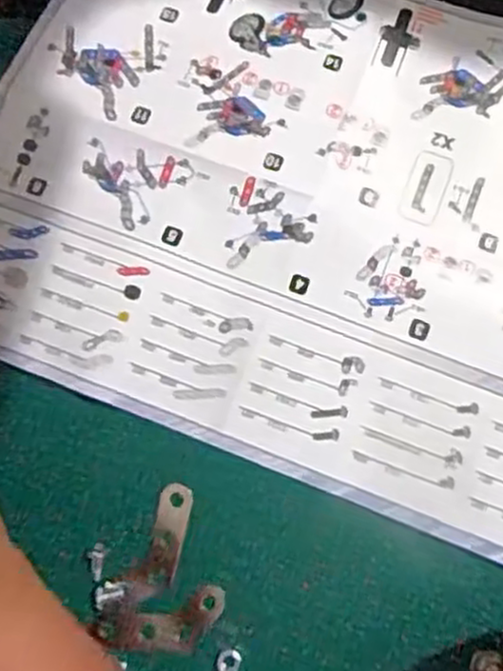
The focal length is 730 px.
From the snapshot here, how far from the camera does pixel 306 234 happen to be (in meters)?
0.230

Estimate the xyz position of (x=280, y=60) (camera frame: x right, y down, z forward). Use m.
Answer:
(0.009, -0.094, 0.241)

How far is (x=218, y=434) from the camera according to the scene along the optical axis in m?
0.230

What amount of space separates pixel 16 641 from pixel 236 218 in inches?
5.10

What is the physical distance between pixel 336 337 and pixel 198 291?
4.6cm

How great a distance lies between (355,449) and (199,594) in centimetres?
6.2

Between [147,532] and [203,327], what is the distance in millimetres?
62

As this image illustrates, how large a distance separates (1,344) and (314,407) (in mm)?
99

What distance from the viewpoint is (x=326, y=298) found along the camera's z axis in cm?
22.9

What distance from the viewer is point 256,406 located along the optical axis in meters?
0.230

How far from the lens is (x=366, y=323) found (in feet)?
0.743

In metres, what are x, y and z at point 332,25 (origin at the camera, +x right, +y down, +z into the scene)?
(0.028, -0.107, 0.241)

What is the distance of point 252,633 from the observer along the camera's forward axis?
0.225 m

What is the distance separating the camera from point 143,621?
22.6 cm

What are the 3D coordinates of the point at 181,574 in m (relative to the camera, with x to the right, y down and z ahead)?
(-0.020, 0.069, 0.228)

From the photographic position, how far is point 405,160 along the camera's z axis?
0.230 metres

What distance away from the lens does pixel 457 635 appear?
219 mm

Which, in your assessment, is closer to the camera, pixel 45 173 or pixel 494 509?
pixel 494 509

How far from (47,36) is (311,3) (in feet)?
0.303

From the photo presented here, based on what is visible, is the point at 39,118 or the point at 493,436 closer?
the point at 493,436
